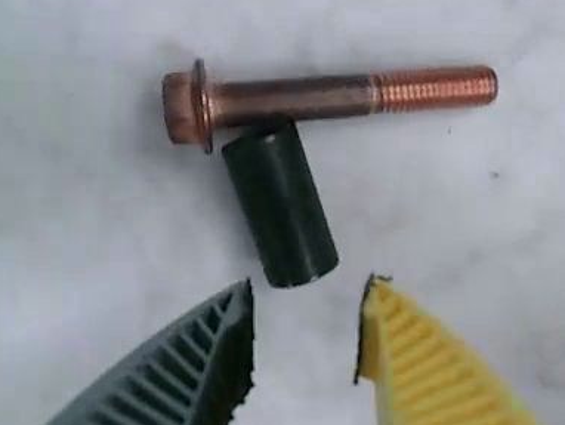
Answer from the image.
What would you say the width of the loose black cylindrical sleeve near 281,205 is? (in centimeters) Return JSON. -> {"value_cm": 1.7}
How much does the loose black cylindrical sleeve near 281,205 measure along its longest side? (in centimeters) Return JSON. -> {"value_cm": 3.8}
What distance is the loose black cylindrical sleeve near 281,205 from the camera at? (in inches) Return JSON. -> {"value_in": 5.8}
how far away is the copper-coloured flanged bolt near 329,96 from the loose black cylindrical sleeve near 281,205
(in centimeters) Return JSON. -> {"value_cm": 2.6}
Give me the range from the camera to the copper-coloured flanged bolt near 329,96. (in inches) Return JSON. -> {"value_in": 5.8}
